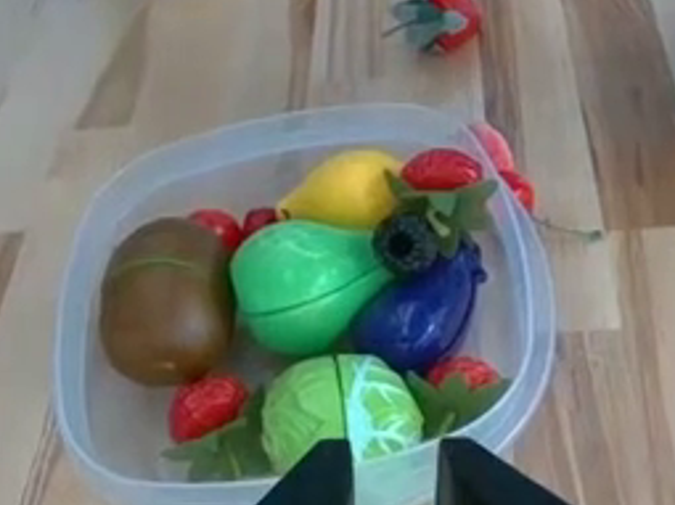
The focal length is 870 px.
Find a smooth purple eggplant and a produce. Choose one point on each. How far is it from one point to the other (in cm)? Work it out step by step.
Smooth purple eggplant: at (408, 323), depth ≈ 28.3 cm
Produce: at (168, 302), depth ≈ 30.4 cm
Difference across the image ≈ 8.3 cm
Depth difference = 30.4 − 28.3 = 2.1 cm
Distance = √(difference across the image² + depth difference²) = √(8.3² + 2.1²) = 8.6 cm
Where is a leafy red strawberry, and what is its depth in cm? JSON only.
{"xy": [451, 170], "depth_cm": 30.6}
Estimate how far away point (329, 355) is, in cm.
28.1
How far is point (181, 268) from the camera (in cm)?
31.0
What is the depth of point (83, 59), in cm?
49.2
